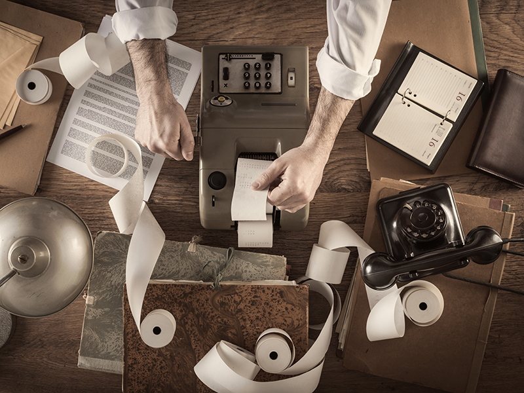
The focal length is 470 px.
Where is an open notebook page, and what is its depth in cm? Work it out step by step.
Pixel: (437, 86)
Endpoints: (407, 73), (467, 99)
Size in pixels = √((467 − 407)² + (99 − 73)²) = 65 px
Actual size ≈ 12.3 cm
Distance = focal length × actual size / size in pixels = 470 × 12.3 / 65 = 88.9 cm
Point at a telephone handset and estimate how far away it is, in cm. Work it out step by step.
Pixel: (425, 239)
Endpoints: (365, 259), (494, 230)
Size in pixels = √((494 − 365)² + (259 − 230)²) = 132 px
Actual size ≈ 22.1 cm
Distance = focal length × actual size / size in pixels = 470 × 22.1 / 132 = 78.7 cm
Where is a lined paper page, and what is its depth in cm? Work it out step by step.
Pixel: (412, 130)
Endpoints: (383, 114), (441, 145)
Size in pixels = √((441 − 383)² + (145 − 114)²) = 66 px
Actual size ≈ 12.4 cm
Distance = focal length × actual size / size in pixels = 470 × 12.4 / 66 = 88.3 cm
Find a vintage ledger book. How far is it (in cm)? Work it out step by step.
Pixel: (166, 267)
Endpoints: (84, 318), (284, 257)
Size in pixels = √((284 − 84)² + (318 − 257)²) = 209 px
Actual size ≈ 37.8 cm
Distance = focal length × actual size / size in pixels = 470 × 37.8 / 209 = 85.0 cm
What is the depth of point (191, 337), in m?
0.790
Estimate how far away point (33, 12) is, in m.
0.902
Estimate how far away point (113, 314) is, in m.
0.841
